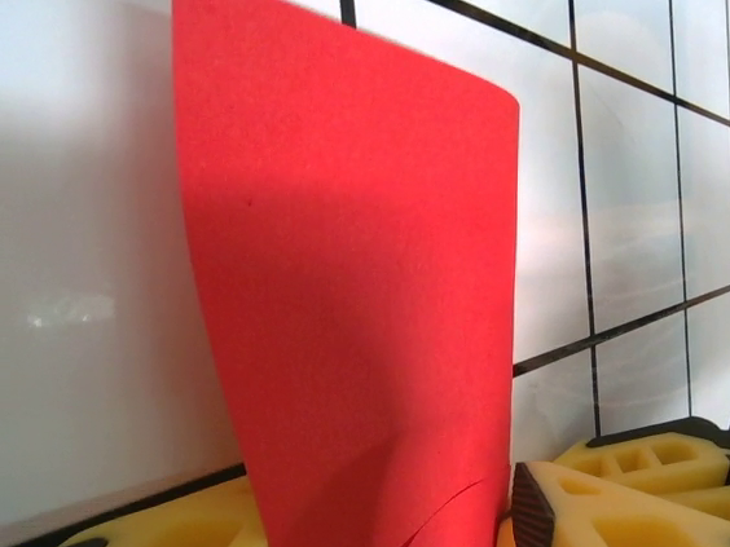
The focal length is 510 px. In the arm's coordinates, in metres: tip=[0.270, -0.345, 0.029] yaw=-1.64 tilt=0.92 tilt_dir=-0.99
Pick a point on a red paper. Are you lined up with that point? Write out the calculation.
Red paper: pixel (363, 308)
Spot straight below the gripper: (390, 475)
Error right in the image ≈ -0.007 m
Error up in the image ≈ 0.033 m
Image right, in the arm's axes = (cos(yaw), sin(yaw)) = (cos(-1.64), sin(-1.64)) = (-0.069, -0.998)
Image up, in the arm's axes = (-sin(yaw), cos(yaw)) = (0.998, -0.069)
Move = error right * image right + error up * image up = -0.007 * (-0.069, -0.998) + 0.033 * (0.998, -0.069) = (0.033, 0.005) m
Target = tip + move = (0.270, -0.345) + (0.033, 0.005) = (0.303, -0.340) m
Length of the move = sqrt(0.033^2 + 0.005^2) = 0.033 m
Lined up (within 0.02 m)? 0.033 >= 0.02, so no
